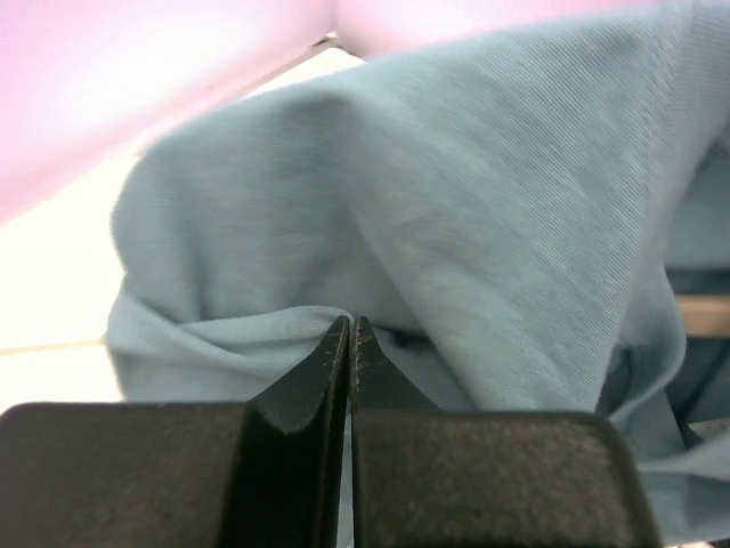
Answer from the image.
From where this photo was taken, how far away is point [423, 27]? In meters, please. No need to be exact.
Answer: 0.69 m
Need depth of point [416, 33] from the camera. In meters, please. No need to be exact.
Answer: 0.71 m
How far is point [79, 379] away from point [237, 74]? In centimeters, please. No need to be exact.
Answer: 48 cm
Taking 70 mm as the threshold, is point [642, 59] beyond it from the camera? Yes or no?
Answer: yes
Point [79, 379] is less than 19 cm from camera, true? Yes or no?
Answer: no
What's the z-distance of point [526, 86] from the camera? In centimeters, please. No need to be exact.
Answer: 13 cm
